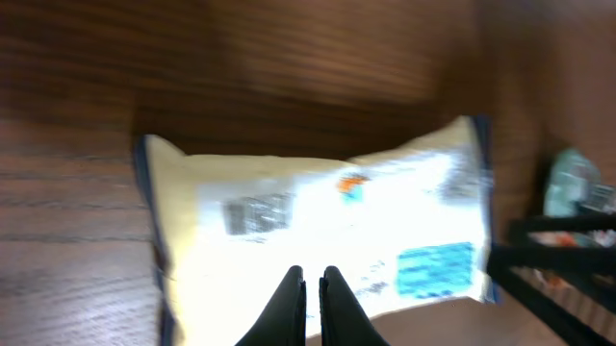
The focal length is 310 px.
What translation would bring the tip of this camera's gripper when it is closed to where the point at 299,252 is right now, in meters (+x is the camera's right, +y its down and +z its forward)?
(-0.005, 0.006, 0.061)

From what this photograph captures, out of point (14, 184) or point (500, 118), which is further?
point (500, 118)

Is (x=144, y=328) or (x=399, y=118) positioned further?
(x=399, y=118)

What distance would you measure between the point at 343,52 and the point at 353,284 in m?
0.14

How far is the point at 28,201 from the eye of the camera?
120mm

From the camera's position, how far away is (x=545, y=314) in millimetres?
144

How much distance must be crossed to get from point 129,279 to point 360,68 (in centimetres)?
17.2

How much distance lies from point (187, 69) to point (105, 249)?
8.9 centimetres

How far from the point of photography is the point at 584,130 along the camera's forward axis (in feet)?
1.36

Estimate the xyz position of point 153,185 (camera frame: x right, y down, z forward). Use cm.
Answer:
(-6.6, 0.5, 13.0)

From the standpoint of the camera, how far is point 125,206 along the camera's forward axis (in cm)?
13.9

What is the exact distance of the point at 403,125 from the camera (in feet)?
0.74

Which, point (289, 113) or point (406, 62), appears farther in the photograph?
point (406, 62)

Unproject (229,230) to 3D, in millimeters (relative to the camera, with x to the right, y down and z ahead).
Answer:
(-36, 25, 140)

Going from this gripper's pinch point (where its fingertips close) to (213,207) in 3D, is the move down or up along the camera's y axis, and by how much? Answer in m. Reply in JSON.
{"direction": "up", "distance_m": 0.019}

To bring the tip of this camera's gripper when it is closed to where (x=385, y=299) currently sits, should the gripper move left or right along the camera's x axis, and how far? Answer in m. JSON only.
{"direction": "right", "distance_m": 0.045}

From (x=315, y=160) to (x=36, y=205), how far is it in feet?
0.38

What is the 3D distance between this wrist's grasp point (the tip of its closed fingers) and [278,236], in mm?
56

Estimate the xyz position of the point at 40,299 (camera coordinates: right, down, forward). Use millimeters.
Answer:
(-112, 52, 128)

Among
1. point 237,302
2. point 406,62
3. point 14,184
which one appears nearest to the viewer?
point 14,184

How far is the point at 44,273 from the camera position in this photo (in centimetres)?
12.7

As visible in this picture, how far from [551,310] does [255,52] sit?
0.19 metres

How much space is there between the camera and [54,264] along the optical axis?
128 mm

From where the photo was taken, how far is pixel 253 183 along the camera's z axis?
139mm

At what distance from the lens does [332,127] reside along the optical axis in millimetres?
192

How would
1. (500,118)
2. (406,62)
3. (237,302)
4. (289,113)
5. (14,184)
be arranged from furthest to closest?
(500,118) → (406,62) → (289,113) → (237,302) → (14,184)
